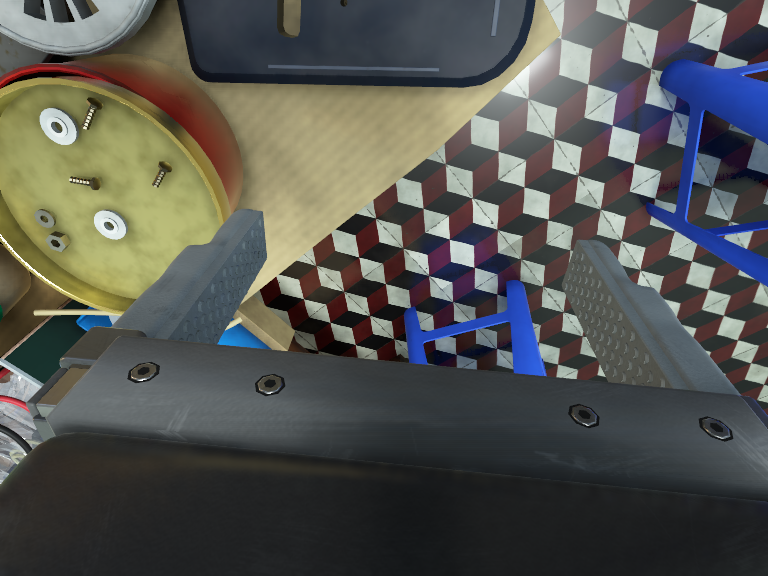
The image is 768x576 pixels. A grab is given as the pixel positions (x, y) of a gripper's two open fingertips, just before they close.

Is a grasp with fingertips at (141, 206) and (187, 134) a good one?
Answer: No

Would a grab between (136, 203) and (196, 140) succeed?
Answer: No

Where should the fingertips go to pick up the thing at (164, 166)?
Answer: [[139, 152], [185, 190]]

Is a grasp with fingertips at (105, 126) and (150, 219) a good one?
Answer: No

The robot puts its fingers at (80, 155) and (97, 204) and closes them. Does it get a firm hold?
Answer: Yes

